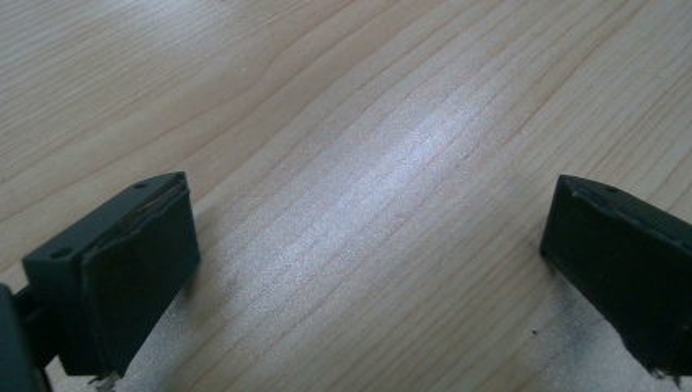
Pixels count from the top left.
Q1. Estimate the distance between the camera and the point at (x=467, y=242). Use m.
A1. 0.100

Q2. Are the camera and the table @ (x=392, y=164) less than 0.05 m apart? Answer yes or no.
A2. No

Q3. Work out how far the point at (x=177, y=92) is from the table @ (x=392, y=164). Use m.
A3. 0.075

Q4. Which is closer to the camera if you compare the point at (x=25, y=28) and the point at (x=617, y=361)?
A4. point at (x=617, y=361)

